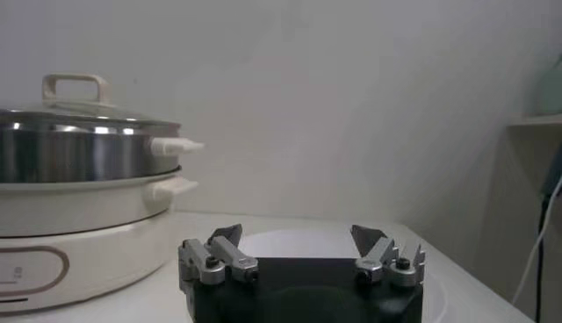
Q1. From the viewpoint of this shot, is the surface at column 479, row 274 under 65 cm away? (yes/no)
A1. no

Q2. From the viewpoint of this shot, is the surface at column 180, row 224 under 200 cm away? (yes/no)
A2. yes

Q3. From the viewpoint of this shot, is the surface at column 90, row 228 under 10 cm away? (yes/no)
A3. no

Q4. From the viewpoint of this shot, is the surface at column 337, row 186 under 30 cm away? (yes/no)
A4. no

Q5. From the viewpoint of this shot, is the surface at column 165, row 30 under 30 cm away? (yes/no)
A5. no

